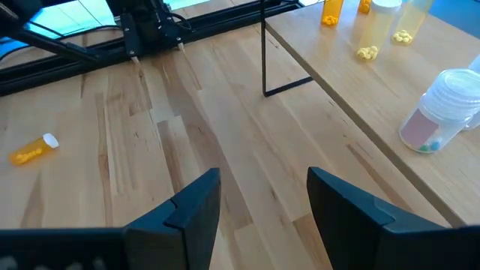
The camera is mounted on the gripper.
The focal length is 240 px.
If a photographer sorted just the orange bottle seen at x=43, y=145 and the white-capped yellow bottle seen at x=379, y=22 into near and far layers, would the white-capped yellow bottle seen at x=379, y=22 go in the foreground or the background? -> the foreground
If this image had been mistakenly mirrored left-to-right, on which side of the orange bottle seen at x=43, y=145 would the white-capped yellow bottle seen at x=379, y=22 appear, left or right? -> left
If I put my fingers on the left side of the orange bottle seen at x=43, y=145, from the camera's view, are they between the orange bottle seen at x=43, y=145 and the white-capped yellow bottle seen at x=379, y=22? -> no
If the white-capped yellow bottle seen at x=379, y=22 were put where the orange bottle seen at x=43, y=145 is and the orange bottle seen at x=43, y=145 where the white-capped yellow bottle seen at x=379, y=22 is, would the orange bottle seen at x=43, y=145 be moving away from the camera? -> no
